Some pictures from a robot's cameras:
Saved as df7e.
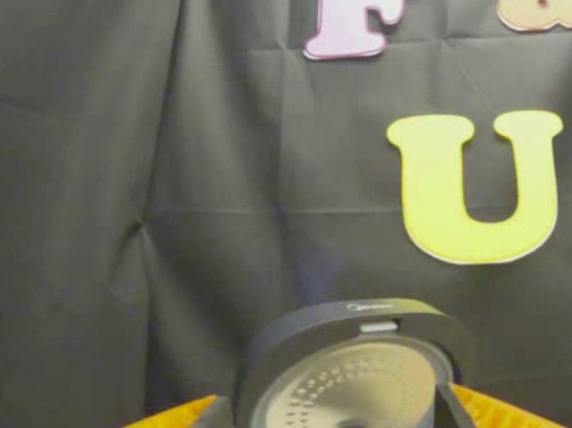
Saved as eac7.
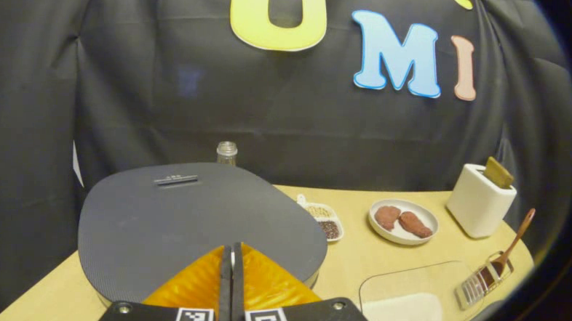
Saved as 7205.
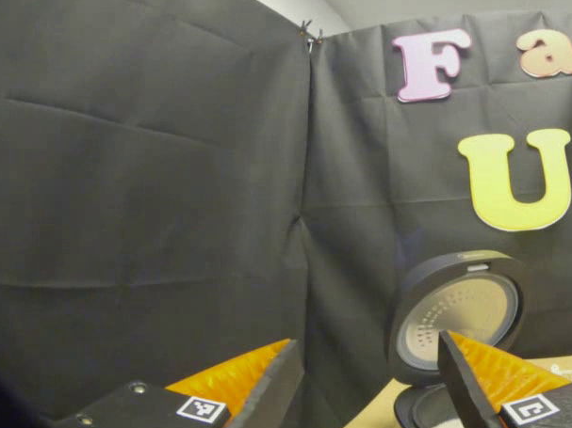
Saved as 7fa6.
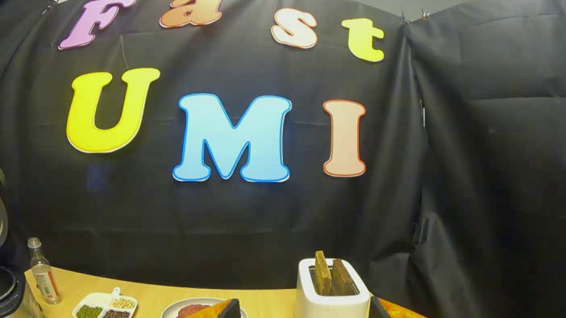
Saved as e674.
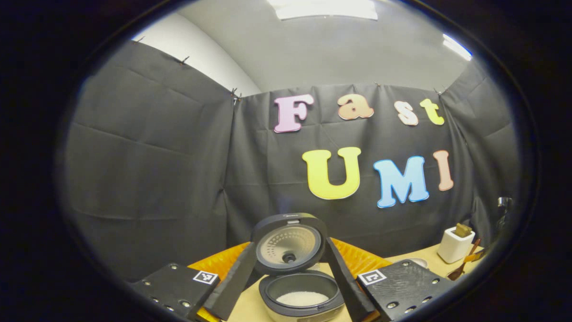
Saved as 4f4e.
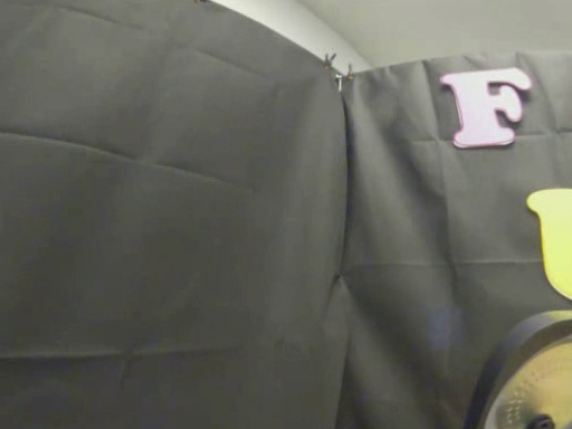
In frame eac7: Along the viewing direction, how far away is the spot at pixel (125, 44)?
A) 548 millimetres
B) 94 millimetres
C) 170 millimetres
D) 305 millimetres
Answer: A) 548 millimetres
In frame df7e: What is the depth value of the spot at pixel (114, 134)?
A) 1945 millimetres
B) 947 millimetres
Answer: B) 947 millimetres
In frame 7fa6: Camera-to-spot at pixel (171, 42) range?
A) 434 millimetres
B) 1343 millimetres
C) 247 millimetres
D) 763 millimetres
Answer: D) 763 millimetres
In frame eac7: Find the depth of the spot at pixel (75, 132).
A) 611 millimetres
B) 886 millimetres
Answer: A) 611 millimetres
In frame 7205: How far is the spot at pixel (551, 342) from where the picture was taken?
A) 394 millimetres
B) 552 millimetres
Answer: B) 552 millimetres
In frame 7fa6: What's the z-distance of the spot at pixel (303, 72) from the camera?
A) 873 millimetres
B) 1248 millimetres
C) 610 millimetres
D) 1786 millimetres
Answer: A) 873 millimetres
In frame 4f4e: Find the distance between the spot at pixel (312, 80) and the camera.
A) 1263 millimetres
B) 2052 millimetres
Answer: A) 1263 millimetres
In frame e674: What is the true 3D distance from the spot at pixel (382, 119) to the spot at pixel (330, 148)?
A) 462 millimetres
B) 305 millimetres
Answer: A) 462 millimetres
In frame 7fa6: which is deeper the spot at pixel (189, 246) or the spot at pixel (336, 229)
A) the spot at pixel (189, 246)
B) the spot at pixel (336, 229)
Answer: B) the spot at pixel (336, 229)
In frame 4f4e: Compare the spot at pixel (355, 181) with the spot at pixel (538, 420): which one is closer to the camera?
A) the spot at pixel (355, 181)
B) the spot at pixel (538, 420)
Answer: B) the spot at pixel (538, 420)
